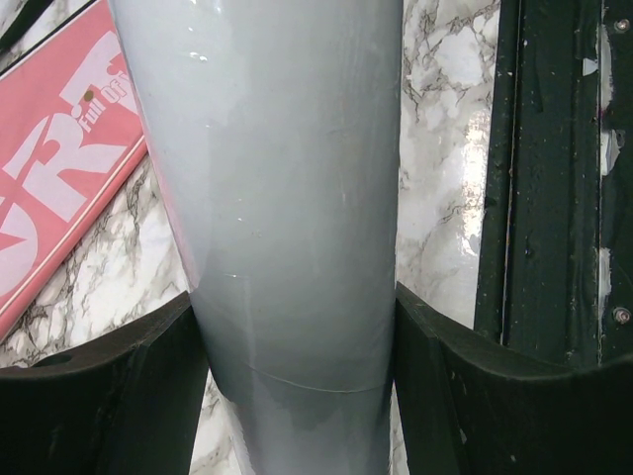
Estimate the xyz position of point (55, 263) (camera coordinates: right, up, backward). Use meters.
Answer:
(-0.233, -0.019, -0.340)

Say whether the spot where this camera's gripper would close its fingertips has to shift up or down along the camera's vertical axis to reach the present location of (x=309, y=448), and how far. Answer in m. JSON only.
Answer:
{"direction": "down", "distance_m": 0.041}

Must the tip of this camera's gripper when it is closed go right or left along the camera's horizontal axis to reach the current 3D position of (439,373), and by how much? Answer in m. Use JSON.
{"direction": "right", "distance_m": 0.032}

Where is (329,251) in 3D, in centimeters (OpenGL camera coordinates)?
(0.2, -0.2, -8.5)

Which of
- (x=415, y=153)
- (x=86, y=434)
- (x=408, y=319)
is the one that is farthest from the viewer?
(x=415, y=153)

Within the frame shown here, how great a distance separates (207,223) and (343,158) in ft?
0.105

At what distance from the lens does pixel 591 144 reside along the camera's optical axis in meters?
0.307

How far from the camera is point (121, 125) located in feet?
1.168

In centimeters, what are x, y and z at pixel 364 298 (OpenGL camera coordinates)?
(1.1, -1.4, -9.6)

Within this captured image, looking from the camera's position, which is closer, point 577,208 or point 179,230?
point 179,230

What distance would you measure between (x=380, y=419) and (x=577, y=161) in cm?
29.0

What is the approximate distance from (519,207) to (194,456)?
325 millimetres

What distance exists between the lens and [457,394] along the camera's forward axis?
73 mm

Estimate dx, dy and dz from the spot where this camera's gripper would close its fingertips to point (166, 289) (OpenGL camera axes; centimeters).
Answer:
(-12.5, -2.2, -18.3)

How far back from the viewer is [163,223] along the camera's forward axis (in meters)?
0.346

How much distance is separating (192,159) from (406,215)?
0.259 meters

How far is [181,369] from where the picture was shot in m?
0.106

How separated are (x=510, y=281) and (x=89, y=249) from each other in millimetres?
363

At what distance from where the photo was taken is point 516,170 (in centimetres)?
31.4

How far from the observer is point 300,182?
0.077 meters

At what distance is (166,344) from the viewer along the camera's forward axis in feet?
0.316

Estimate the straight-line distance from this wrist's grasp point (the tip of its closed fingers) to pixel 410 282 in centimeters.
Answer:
17.6

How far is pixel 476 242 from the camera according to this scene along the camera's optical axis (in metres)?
0.305

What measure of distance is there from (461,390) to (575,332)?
0.271m

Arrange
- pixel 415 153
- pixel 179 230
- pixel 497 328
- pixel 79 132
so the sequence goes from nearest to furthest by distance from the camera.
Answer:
pixel 179 230, pixel 497 328, pixel 415 153, pixel 79 132

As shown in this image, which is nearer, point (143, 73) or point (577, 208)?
point (143, 73)

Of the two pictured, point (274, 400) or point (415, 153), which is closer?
point (274, 400)
